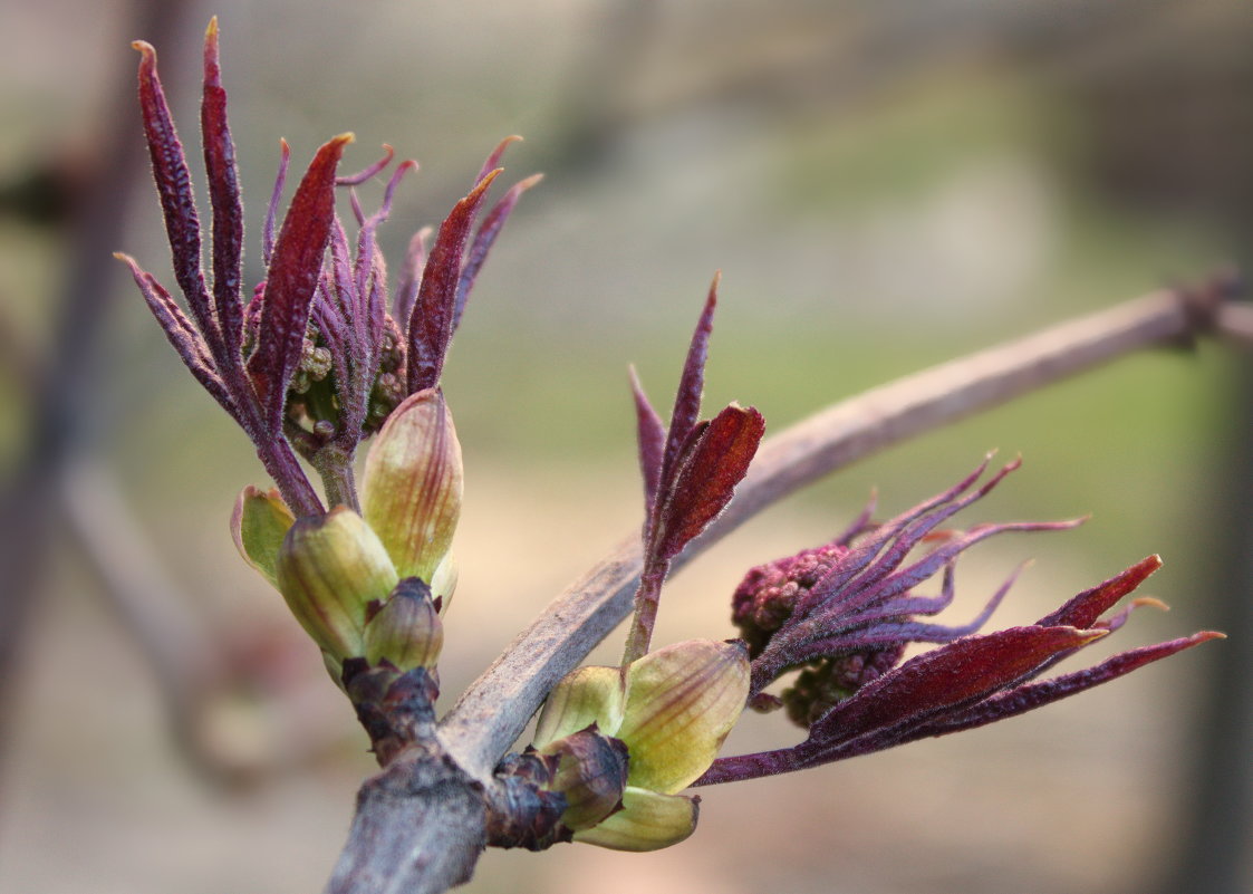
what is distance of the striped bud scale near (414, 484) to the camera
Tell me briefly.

The z-distance from the camera to the striped bud scale near (414, 484) is 108 millimetres.

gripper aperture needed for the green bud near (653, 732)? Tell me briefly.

The green bud near (653, 732) has a width of 11 millimetres.

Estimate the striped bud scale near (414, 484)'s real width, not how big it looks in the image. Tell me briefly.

The striped bud scale near (414, 484) is roughly 6 millimetres across.

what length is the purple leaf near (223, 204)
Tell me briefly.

Taking its longest dimension, the purple leaf near (223, 204) measures about 22 millimetres.

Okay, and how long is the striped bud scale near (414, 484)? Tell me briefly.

From one end to the other, the striped bud scale near (414, 484) is roughly 12 millimetres.

